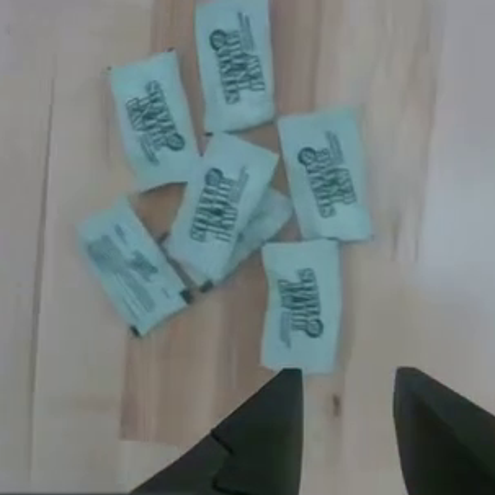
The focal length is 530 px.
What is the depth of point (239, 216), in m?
0.24
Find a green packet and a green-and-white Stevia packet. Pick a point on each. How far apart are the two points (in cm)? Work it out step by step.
Green packet: at (324, 157), depth ≈ 24.3 cm
Green-and-white Stevia packet: at (234, 26), depth ≈ 24.2 cm
Offset across the image ≈ 7.3 cm
Depth offset = 24.3 − 24.2 = 0.1 cm
Distance = √(offset across the image² + depth offset²) = √(7.3² + 0.1²) = 7.3 cm
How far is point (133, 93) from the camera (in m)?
0.25
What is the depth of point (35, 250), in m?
0.25
